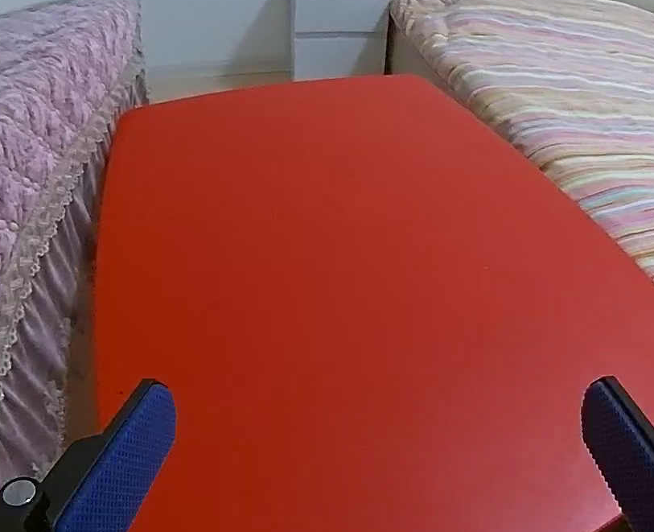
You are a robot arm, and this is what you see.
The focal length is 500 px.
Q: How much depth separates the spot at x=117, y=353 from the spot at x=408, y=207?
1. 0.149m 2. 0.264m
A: 1
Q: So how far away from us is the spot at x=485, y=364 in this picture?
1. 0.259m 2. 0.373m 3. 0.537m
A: 2
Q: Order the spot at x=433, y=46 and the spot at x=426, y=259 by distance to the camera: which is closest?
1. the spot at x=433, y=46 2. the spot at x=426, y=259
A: 2
